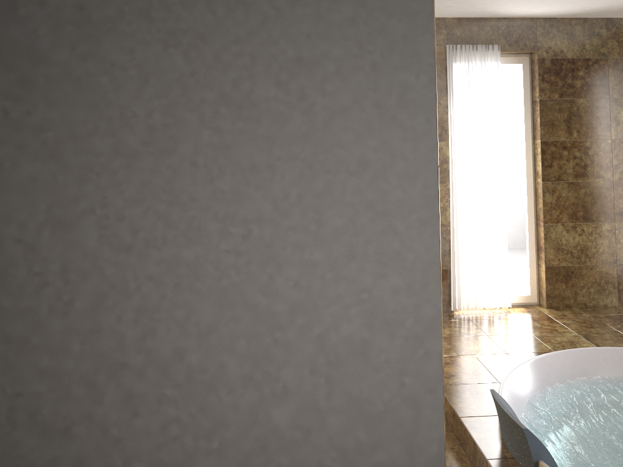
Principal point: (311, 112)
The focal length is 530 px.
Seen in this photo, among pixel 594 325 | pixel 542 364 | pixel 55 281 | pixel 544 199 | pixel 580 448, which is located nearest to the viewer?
pixel 55 281

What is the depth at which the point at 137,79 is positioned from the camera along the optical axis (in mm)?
577

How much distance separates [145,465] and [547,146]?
455cm

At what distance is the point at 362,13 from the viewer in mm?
597

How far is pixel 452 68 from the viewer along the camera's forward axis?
448 centimetres

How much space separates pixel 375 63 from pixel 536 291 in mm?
4679

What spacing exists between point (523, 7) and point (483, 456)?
10.5 ft

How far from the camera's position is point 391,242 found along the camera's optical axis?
585 millimetres

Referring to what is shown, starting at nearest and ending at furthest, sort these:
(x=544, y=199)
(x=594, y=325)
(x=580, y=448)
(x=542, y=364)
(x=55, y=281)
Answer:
(x=55, y=281) → (x=580, y=448) → (x=542, y=364) → (x=594, y=325) → (x=544, y=199)

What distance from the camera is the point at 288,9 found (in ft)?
1.94

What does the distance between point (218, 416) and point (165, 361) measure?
8cm

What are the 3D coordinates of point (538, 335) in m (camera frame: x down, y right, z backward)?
(1.64, 1.67, -3.87)

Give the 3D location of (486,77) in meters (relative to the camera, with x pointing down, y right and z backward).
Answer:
(-0.30, 1.50, -4.52)

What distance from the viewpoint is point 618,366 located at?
304 cm

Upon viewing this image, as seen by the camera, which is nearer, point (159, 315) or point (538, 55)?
point (159, 315)

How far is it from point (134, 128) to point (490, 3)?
3.96 metres

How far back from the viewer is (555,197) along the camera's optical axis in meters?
4.51

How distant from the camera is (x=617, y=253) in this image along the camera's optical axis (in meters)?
4.52

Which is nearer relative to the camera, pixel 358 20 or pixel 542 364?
pixel 358 20

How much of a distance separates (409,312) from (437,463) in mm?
166

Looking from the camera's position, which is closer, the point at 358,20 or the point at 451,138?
the point at 358,20

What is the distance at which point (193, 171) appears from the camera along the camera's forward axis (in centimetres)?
58

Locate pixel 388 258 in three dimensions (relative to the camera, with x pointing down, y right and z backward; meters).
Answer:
(0.16, 0.09, -0.58)
